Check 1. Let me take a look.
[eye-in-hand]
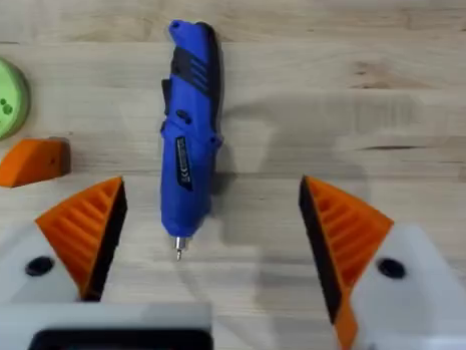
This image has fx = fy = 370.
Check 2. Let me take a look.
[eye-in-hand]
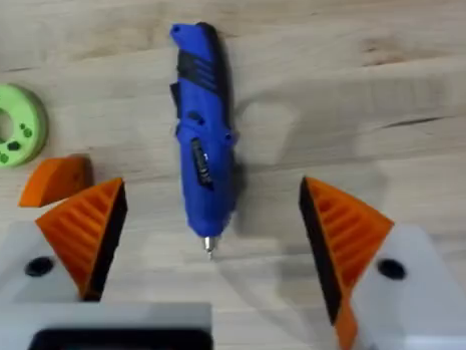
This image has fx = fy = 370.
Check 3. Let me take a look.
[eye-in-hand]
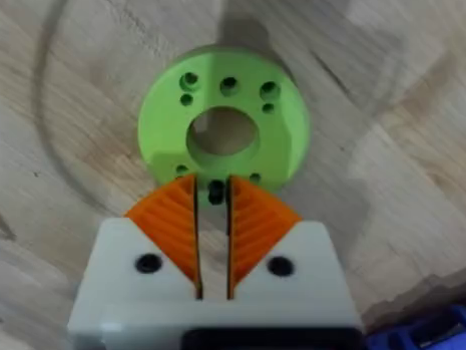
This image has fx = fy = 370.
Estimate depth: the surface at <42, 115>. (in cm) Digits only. 20.1
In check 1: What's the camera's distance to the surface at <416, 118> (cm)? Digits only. 37.5
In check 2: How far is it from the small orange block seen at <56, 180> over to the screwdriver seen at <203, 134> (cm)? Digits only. 14.1
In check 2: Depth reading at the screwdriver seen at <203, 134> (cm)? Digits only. 33.3
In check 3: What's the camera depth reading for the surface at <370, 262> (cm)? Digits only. 25.8
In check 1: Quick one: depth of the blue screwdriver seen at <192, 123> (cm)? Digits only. 33.3
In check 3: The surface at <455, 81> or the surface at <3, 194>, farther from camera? surface at <3, 194>
